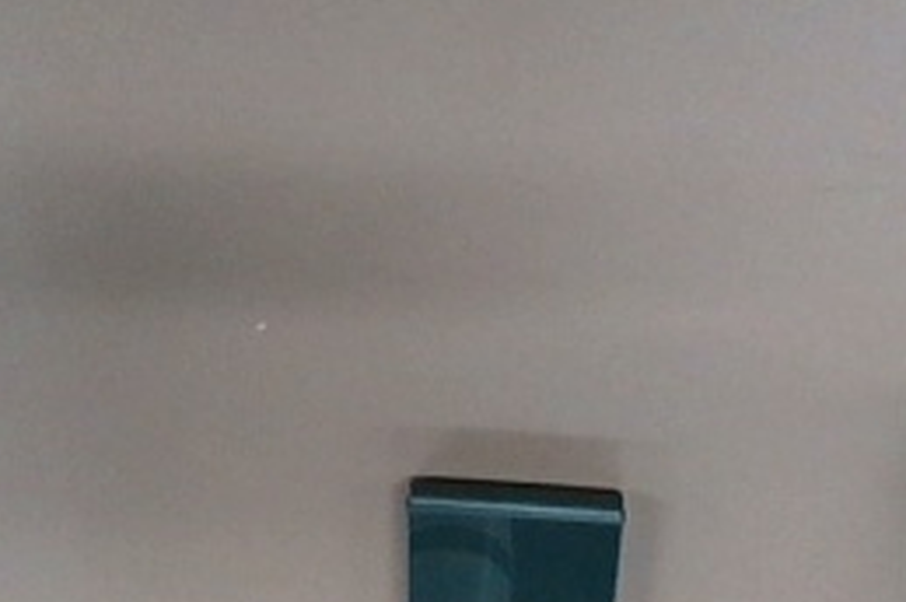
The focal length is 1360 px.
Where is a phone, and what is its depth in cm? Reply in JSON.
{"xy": [515, 593], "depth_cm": 45.5}
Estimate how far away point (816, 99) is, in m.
0.384
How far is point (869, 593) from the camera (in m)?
0.465
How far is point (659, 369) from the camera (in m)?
0.429
